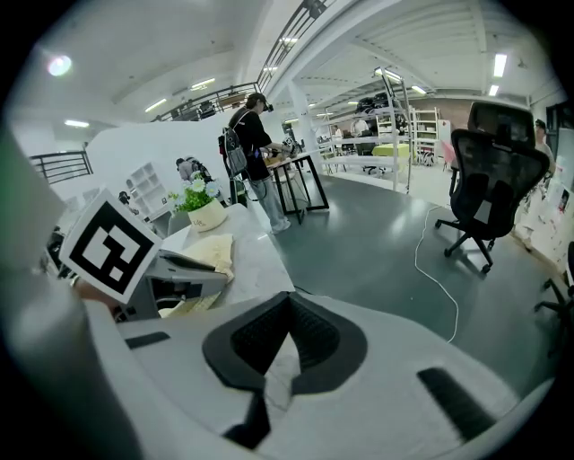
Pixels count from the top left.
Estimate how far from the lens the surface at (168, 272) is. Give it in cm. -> Around 11.6 cm.
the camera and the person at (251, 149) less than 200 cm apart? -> Yes.
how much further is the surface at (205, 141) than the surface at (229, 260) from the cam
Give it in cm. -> That's about 257.5 cm.
